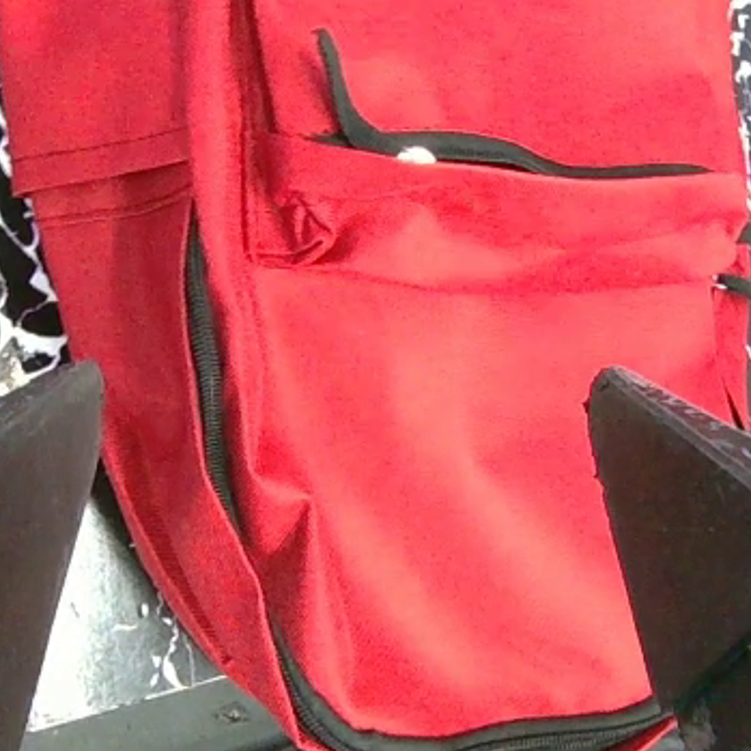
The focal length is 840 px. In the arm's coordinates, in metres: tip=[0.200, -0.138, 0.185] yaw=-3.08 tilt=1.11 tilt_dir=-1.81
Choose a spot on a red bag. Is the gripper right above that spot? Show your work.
Red bag: pixel (373, 115)
Spot straight below the gripper: (125, 390)
Gap right in the image ≈ 0.051 m
Gap up in the image ≈ 0.082 m
Image right, in the arm's axes = (cos(yaw), sin(yaw)) = (cos(-3.08), sin(-3.08)) = (-0.998, -0.062)
Image up, in the arm's axes = (-sin(yaw), cos(yaw)) = (0.062, -0.998)
Move = gap right × image right + gap up × image up = 0.051 × (-0.998, -0.062) + 0.082 × (0.062, -0.998) = (-0.046, -0.085) m
Target = tip + move = (0.200, -0.138) + (-0.046, -0.085) = (0.154, -0.223) m
Distance to move = √((-0.046)² + (-0.085)²) = 0.097 m
Lined up (within 0.02 m)? 0.097 ≥ 0.02, so no
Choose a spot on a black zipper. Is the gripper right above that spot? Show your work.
Black zipper: pixel (526, 749)
Spot straight below the gripper: (125, 390)
Gap right in the image ≈ 0.145 m
Gap up in the image ≈ -0.123 m
Image right, in the arm's axes = (cos(yaw), sin(yaw)) = (cos(-3.08), sin(-3.08)) = (-0.998, -0.062)
Image up, in the arm's axes = (-sin(yaw), cos(yaw)) = (0.062, -0.998)
Move = gap right × image right + gap up × image up = 0.145 × (-0.998, -0.062) + (-0.123) × (0.062, -0.998) = (-0.152, 0.114) m
Target = tip + move = (0.200, -0.138) + (-0.152, 0.114) = (0.048, -0.024) m
Distance to move = √((-0.152)² + 0.114²) = 0.190 m
Lined up (within 0.02 m)? 0.190 ≥ 0.02, so no
